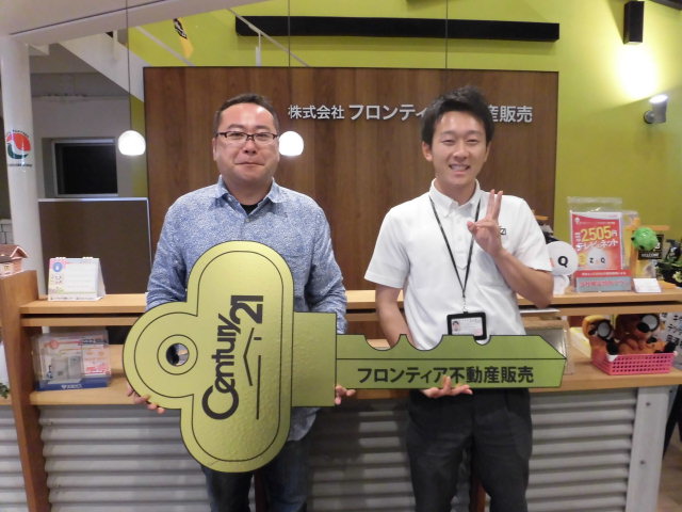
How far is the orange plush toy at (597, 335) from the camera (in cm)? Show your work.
Edges: (609, 318), (609, 355)
Real size ≈ 14.5 cm
Apparent size = 355 - 318 = 37 px
Focal length ≈ 470 px
Distance from the camera = focal length × real size / apparent size = 470 × 14.5 / 37 = 184.2 cm
